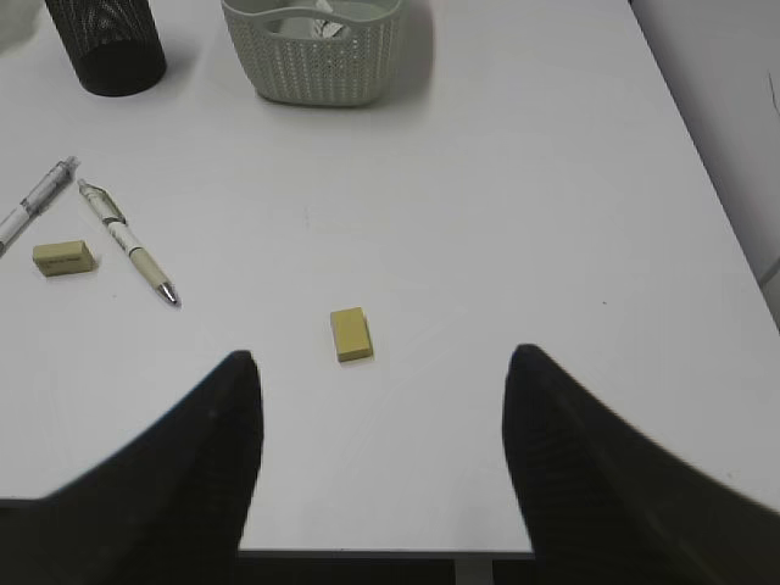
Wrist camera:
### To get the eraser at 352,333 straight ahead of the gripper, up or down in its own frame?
Down

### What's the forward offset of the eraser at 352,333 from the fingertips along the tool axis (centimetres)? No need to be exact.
About 23cm

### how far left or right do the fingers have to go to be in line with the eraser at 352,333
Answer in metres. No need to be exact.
Left 0.02m

